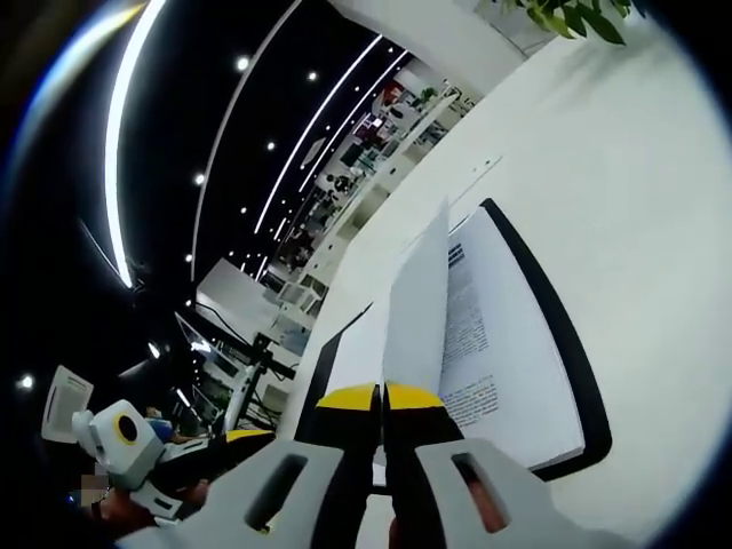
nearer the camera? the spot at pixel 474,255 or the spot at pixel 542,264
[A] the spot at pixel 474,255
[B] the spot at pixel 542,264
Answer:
B
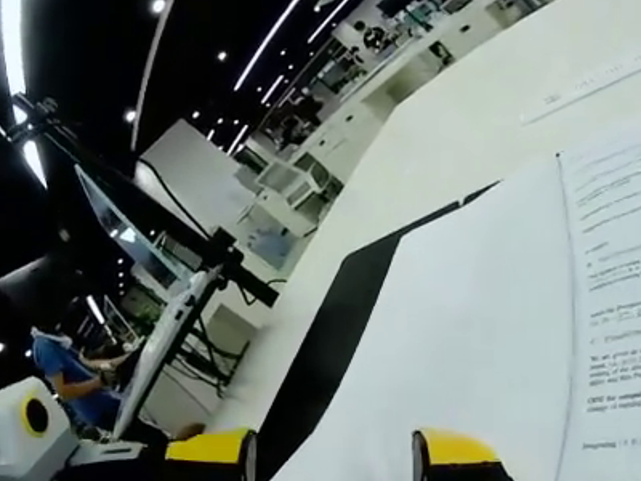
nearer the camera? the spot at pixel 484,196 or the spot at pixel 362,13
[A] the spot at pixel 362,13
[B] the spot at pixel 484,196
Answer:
B
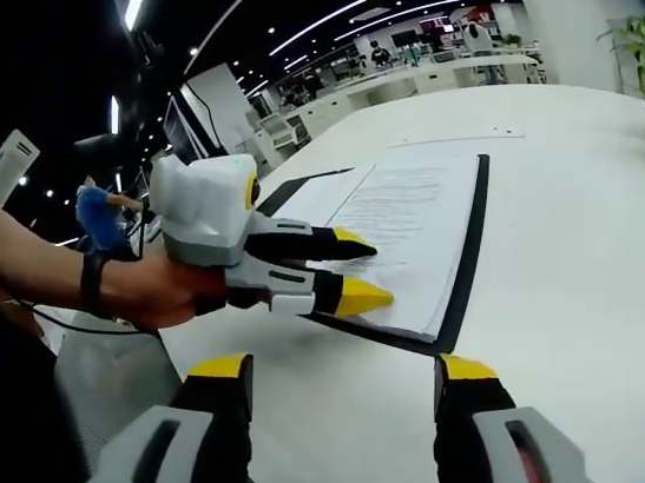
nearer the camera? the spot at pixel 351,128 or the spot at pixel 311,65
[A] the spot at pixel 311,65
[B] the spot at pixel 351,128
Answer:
B
